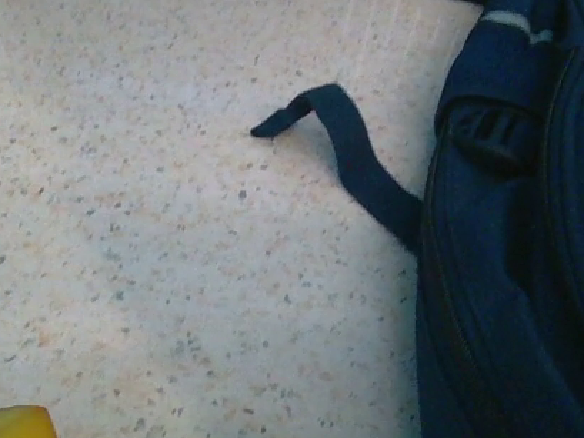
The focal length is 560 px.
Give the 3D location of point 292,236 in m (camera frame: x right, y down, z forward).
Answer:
(0.000, 0.007, 0.229)

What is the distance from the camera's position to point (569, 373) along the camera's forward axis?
0.125 meters

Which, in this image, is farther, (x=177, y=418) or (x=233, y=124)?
(x=233, y=124)

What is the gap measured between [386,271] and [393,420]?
63 millimetres

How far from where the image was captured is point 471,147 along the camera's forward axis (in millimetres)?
215

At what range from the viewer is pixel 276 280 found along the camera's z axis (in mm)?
212

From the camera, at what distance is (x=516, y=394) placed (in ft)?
0.421

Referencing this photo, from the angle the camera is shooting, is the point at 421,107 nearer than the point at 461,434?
No

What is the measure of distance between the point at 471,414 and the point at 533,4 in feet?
0.806

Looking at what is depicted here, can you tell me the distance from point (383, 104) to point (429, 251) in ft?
0.464

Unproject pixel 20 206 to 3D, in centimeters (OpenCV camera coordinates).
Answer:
(-10.7, -0.5, 22.5)

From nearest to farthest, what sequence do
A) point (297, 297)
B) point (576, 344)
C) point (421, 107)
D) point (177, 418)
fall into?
point (576, 344) < point (177, 418) < point (297, 297) < point (421, 107)

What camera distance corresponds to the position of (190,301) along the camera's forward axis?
0.201 metres

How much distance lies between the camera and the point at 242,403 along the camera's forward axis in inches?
6.96

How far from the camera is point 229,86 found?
0.982ft

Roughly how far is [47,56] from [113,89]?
0.045 metres

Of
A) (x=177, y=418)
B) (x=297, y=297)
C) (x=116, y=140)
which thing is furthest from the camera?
(x=116, y=140)

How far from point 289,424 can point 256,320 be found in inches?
1.58

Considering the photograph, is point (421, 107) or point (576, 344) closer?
point (576, 344)

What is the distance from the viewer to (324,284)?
214 mm

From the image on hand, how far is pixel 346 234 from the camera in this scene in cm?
23.3

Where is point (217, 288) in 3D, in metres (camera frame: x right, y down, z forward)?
(-0.027, 0.026, 0.207)

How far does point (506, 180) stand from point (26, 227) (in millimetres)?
183
